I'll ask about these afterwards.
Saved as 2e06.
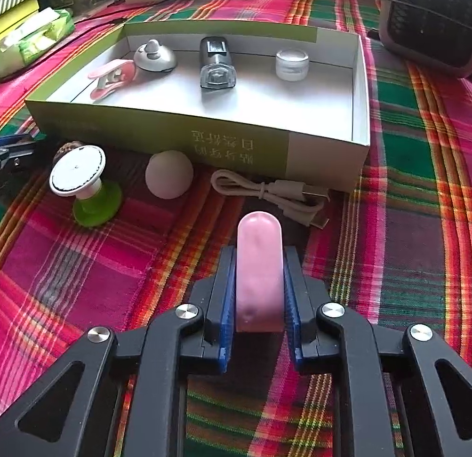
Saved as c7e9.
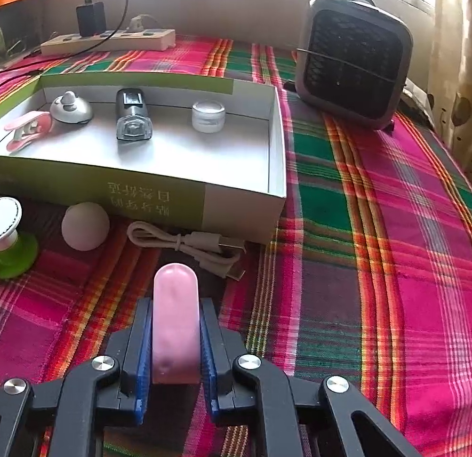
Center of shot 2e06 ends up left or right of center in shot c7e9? Left
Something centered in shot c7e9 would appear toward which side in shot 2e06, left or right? Right
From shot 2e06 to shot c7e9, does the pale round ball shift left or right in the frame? Left
